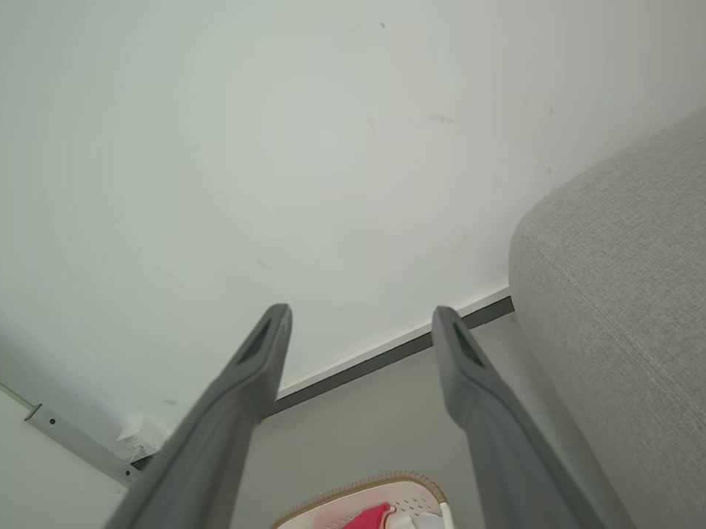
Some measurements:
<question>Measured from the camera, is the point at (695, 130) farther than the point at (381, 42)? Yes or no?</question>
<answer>No.</answer>
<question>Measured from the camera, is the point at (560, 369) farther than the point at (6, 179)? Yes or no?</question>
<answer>No.</answer>
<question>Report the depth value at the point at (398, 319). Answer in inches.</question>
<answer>30.8</answer>
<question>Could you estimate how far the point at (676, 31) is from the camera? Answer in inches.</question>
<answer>20.6</answer>
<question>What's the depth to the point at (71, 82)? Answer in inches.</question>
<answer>23.6</answer>
